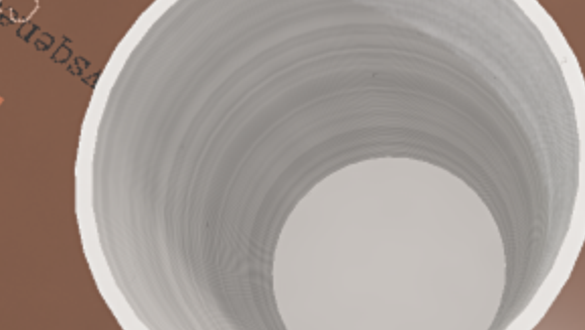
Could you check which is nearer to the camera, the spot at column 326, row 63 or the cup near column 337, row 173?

spot at column 326, row 63

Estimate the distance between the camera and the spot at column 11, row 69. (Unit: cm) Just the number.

31.4

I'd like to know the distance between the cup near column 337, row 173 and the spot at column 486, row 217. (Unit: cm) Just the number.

4.0

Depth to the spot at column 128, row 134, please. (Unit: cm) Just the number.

21.0

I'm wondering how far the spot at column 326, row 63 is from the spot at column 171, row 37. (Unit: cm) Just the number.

4.2

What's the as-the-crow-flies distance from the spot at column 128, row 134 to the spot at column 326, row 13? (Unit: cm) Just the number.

4.7

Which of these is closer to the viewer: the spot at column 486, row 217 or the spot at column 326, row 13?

spot at column 326, row 13

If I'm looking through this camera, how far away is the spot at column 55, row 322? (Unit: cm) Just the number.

28.8

